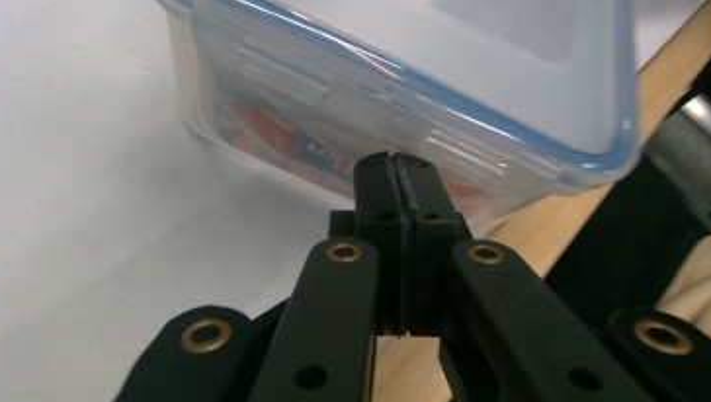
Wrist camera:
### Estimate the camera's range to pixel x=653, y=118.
It's roughly 258 millimetres from the lens.

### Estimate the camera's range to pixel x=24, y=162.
It's roughly 121 millimetres from the lens.

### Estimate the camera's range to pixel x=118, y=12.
It's roughly 152 millimetres from the lens.

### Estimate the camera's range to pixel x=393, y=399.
It's roughly 132 millimetres from the lens.

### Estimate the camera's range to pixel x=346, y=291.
It's roughly 66 millimetres from the lens.

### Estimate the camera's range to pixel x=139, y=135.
It's roughly 135 millimetres from the lens.

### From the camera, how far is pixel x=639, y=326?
60 millimetres or so.

